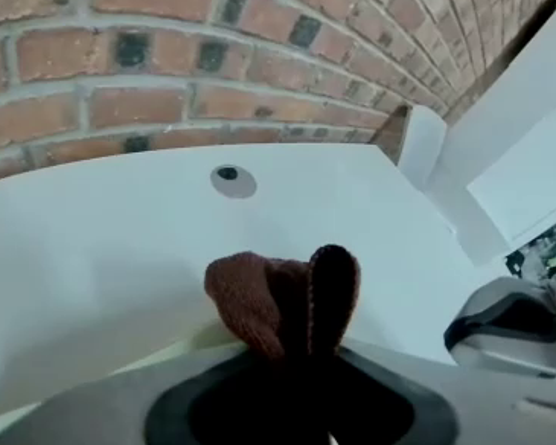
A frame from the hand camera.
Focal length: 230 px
Q: camera to point (273, 26) distance pls
Measure in cm.
A: The camera is 22.2 centimeters from point (273, 26).
Q: Where along the depth axis is point (200, 134), counting from the camera (cm)?
A: Looks like 30.5 centimeters.
Q: Kindly provide the distance between point (273, 26) and point (354, 326). Measure in cm.
A: It comes to 35.8 centimeters.
